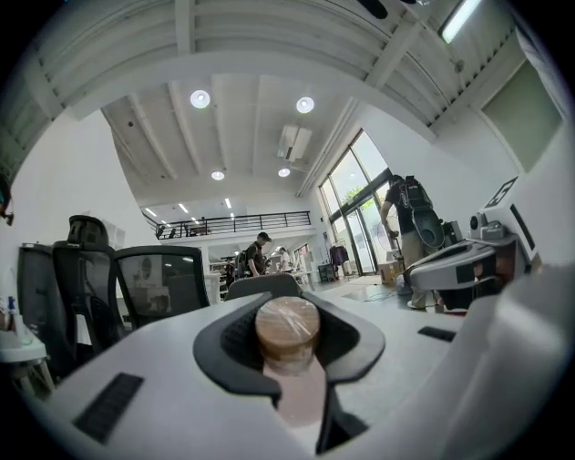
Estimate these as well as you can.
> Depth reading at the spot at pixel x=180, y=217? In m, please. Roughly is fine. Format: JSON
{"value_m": 5.5}
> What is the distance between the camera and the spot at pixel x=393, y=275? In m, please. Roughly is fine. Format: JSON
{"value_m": 2.6}
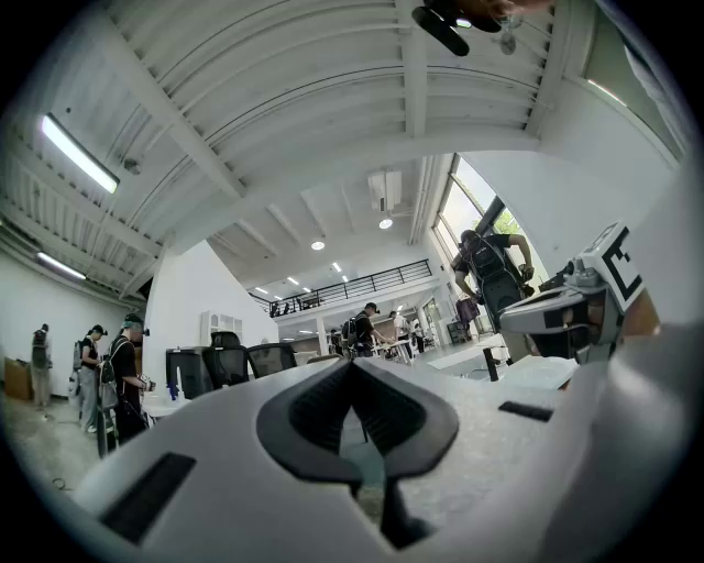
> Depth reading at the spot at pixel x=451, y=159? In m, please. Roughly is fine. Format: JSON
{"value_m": 3.6}
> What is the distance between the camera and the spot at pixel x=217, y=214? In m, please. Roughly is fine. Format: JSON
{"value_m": 1.5}
